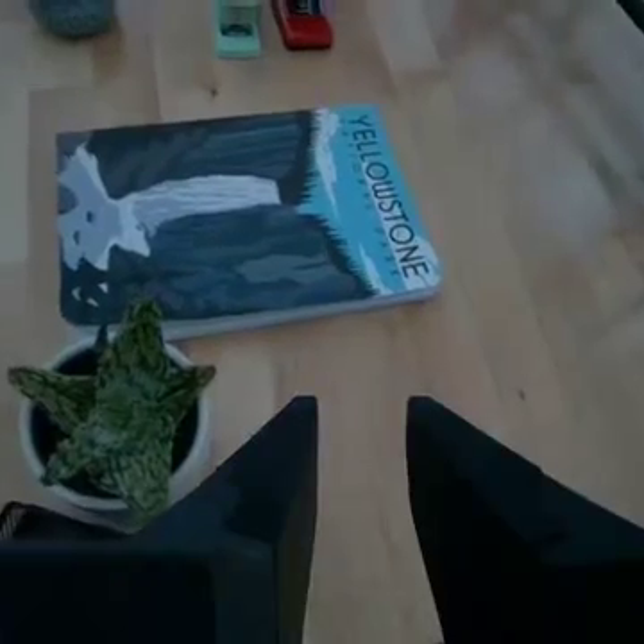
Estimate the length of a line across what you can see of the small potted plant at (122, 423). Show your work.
Real span ~ 7.7 cm
Edges: (32, 471), (212, 376)
Apparent span = sqrt((212 - 32)**2 + (471 - 376)**2) = 204 px
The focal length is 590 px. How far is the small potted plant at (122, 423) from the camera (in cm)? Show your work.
Distance = focal length * real span / apparent span = 590 * 7.7 / 204 = 22.3 cm
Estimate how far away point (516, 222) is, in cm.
38.9
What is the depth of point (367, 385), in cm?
32.7
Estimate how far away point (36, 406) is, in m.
0.23
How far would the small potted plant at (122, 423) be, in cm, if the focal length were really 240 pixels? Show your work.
Distance = focal length * real span / apparent span = 240 * 7.7 / 204 = 9.1 cm
